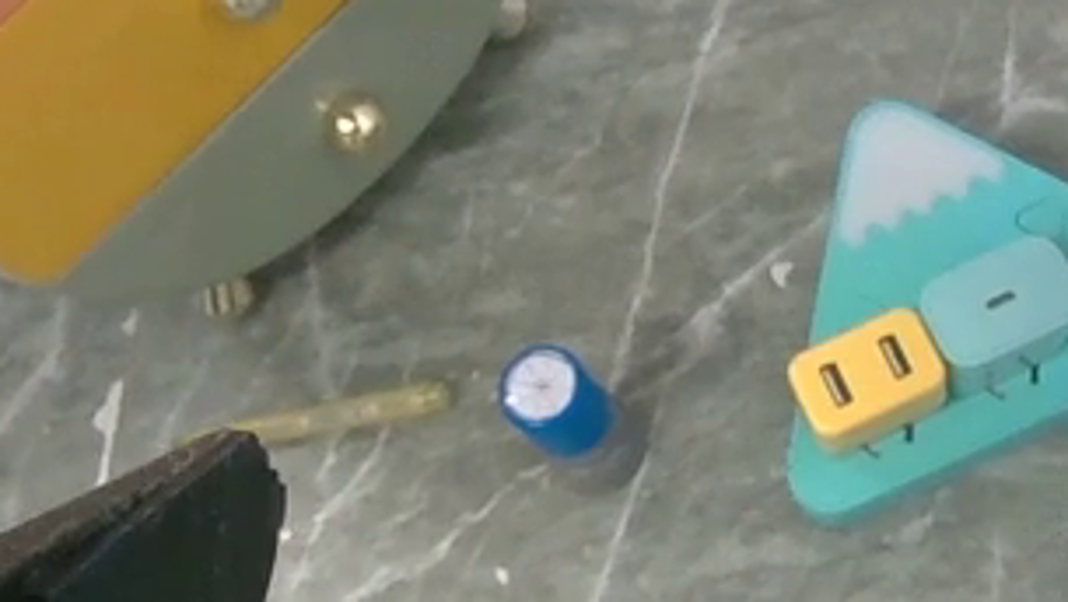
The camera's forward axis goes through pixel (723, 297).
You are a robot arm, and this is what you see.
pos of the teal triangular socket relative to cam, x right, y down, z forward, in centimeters (5.9, -3.5, 43.8)
